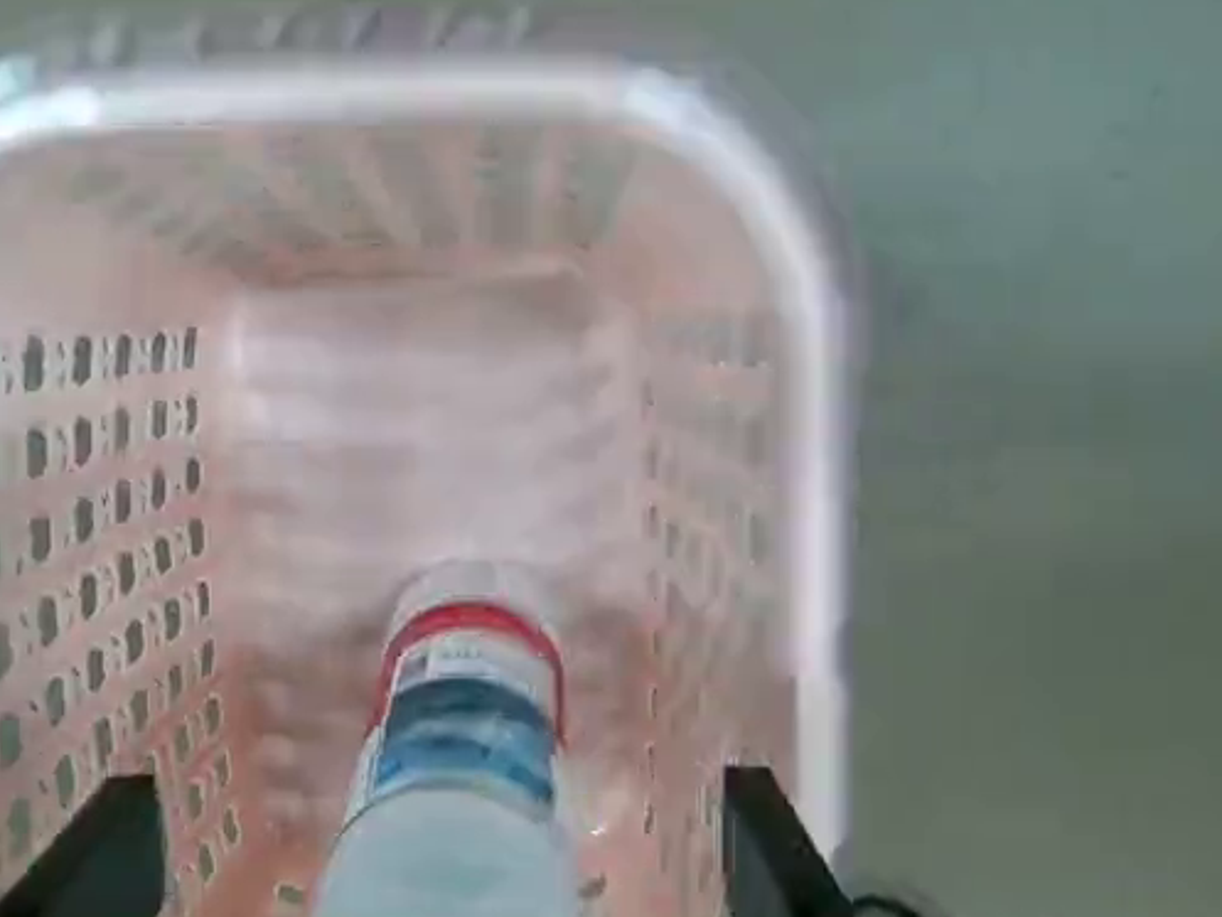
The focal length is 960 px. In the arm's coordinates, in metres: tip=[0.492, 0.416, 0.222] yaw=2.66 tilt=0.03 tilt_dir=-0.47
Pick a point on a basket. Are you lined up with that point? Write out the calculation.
Basket: at (239, 318)
Spot straight below the gripper: (498, 536)
Offset right in the picture ≈ -0.089 m
Offset up in the picture ≈ 0.078 m
Picture right, in the arm's axes = (cos(yaw), sin(yaw)) = (cos(2.66), sin(2.66)) = (-0.886, 0.463)
Picture up, in the arm's axes = (-sin(yaw), cos(yaw)) = (-0.463, -0.886)
Move = offset right × picture right + offset up × picture up = -0.089 × (-0.886, 0.463) + 0.078 × (-0.463, -0.886) = (0.043, -0.110) m
Goal = tip + move = (0.492, 0.416) + (0.043, -0.110) = (0.535, 0.306) m
Distance to move = √(0.043² + (-0.110)²) = 0.118 m
Lined up (within 0.02 m)? 0.118 ≥ 0.02, so no
